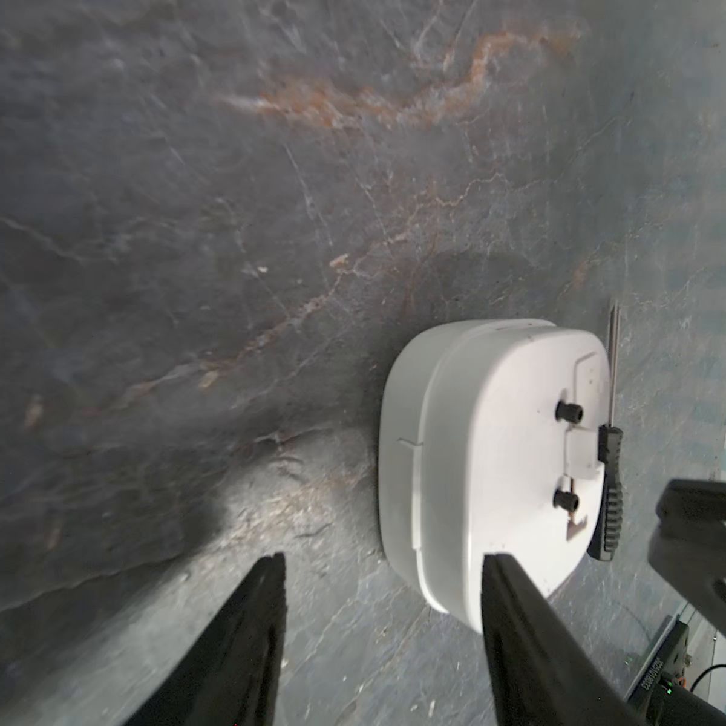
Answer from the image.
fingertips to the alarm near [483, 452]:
Right: 29 millimeters, up: 15 millimeters, forward: 25 millimeters.
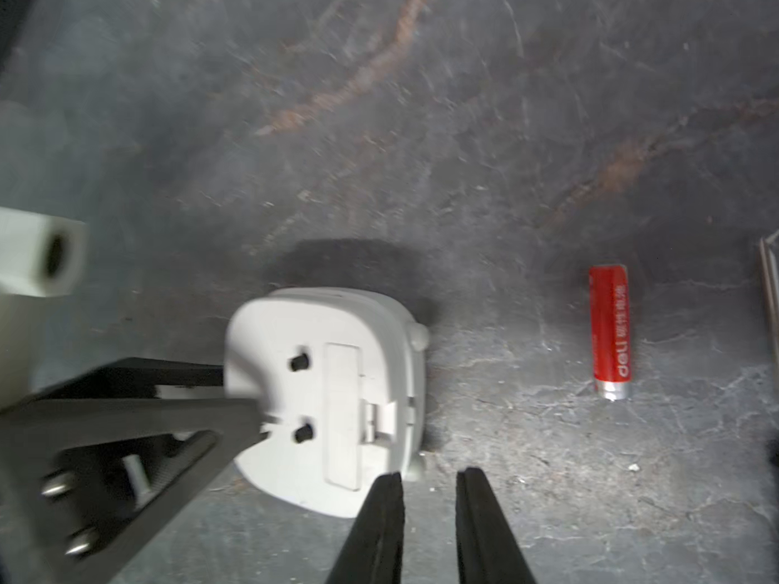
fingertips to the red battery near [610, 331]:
Right: 67 millimeters, up: 12 millimeters, forward: 57 millimeters.
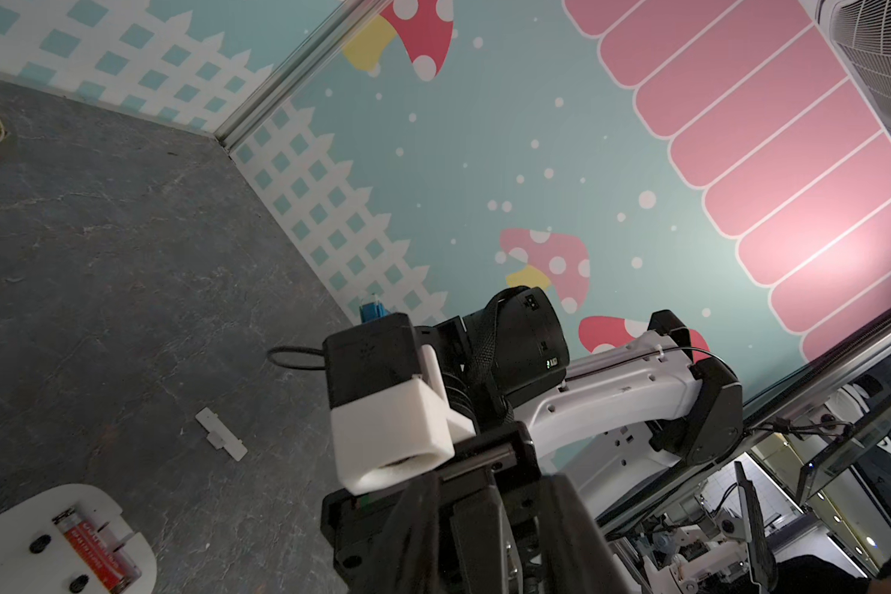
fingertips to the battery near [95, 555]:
Left: 229 millimeters, down: 158 millimeters, forward: 80 millimeters.
